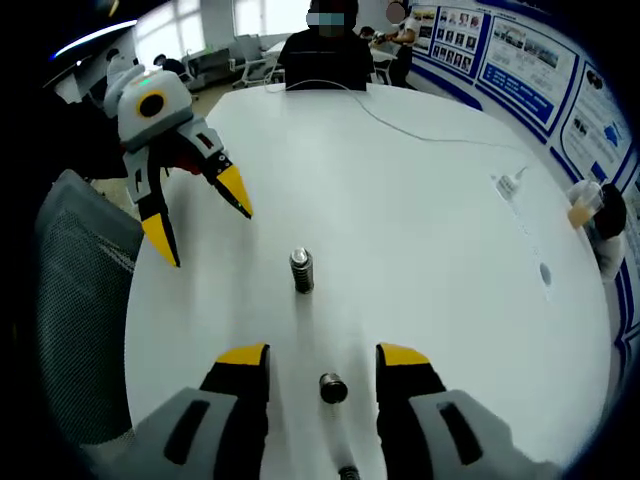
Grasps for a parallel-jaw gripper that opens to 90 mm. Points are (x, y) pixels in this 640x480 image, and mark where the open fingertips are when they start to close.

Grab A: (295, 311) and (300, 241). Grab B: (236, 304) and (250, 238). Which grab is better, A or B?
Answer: A

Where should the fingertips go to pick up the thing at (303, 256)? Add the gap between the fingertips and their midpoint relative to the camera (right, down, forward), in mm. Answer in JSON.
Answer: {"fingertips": [[279, 278], [326, 271]], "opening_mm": 38, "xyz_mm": [-16, 22, 165]}

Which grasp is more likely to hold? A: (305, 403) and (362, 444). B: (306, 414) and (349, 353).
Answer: B

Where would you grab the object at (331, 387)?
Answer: [[305, 396], [356, 375]]

